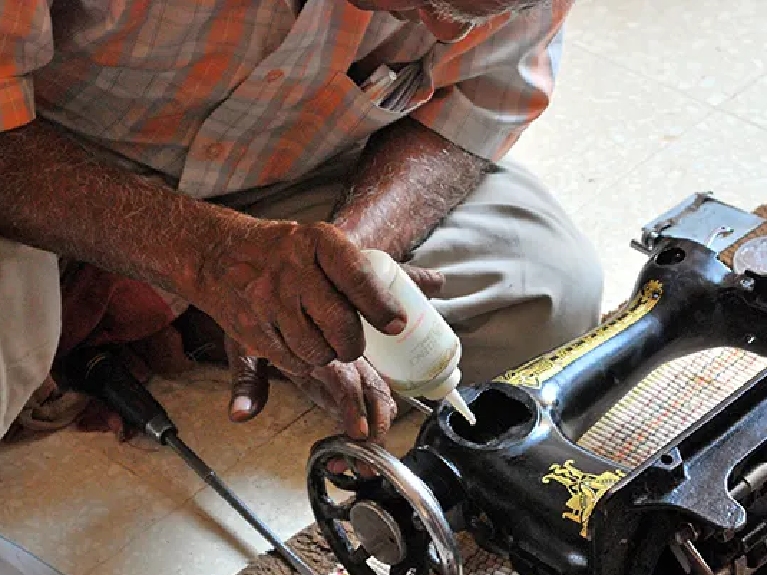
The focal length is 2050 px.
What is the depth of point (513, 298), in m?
1.64
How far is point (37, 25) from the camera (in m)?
1.41
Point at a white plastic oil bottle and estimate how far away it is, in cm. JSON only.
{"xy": [416, 343], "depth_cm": 132.3}
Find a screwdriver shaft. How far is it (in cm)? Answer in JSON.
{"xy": [238, 505], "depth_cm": 160.7}
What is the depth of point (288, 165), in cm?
162.6
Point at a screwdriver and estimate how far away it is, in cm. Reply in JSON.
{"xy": [165, 432], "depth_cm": 164.7}
